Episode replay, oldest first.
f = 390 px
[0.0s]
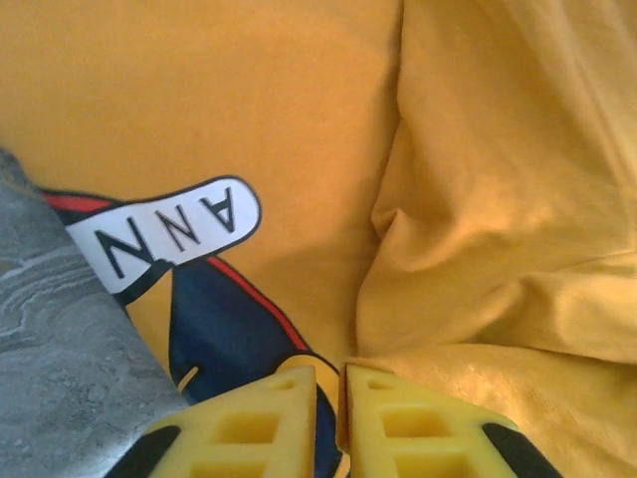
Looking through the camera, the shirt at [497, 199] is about 11.2 cm away.
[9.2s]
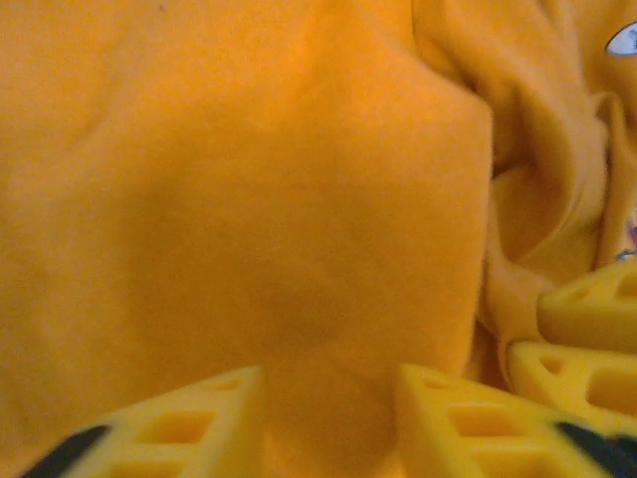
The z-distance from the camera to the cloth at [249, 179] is 10.5 cm.
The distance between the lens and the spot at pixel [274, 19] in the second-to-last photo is 11.8 cm.
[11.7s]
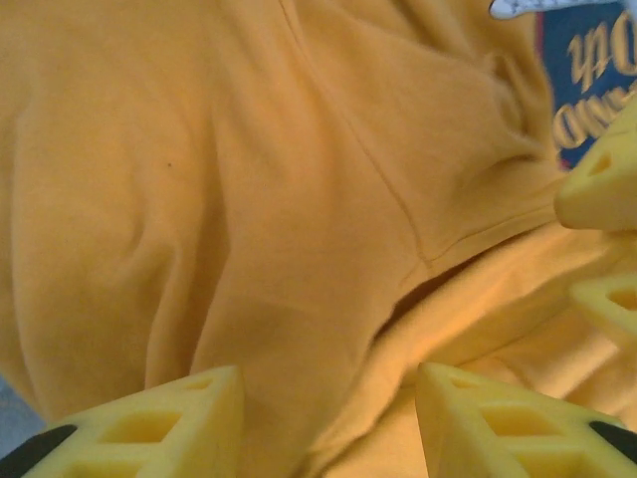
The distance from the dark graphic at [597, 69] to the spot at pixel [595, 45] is 1.3 cm.
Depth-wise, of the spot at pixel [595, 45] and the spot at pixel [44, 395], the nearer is the spot at pixel [44, 395].
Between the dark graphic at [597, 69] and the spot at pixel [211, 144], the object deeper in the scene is the dark graphic at [597, 69].
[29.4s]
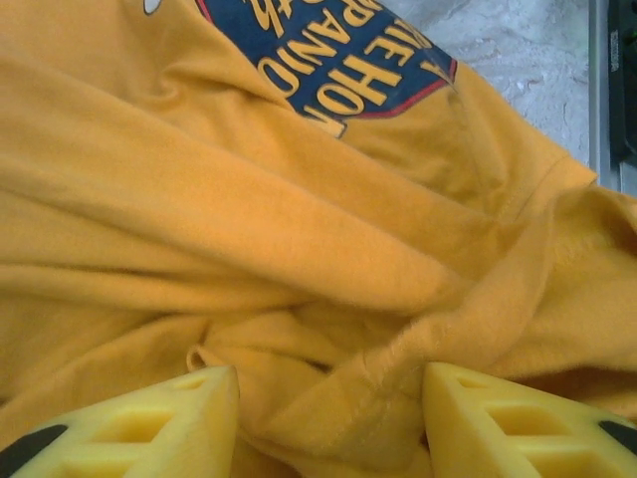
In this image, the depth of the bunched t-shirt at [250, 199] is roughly 10.8 cm.
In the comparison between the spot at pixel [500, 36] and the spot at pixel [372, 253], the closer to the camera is the spot at pixel [372, 253].
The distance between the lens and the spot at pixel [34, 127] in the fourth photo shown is 11.7 cm.
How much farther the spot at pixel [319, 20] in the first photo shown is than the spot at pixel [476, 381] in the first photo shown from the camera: 3.5 cm.
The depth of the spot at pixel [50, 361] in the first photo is 9.4 cm.
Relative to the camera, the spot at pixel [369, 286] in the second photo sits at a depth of 10.7 cm.
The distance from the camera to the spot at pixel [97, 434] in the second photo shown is 6.1 cm.
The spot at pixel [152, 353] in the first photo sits 10.5 cm from the camera.
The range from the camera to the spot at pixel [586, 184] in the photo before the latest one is 9.7 cm.
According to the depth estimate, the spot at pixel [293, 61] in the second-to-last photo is 14.7 cm from the camera.
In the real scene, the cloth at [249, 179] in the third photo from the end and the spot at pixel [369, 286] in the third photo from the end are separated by 4.3 cm, point to point.
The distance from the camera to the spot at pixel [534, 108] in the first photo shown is 11.4 cm.
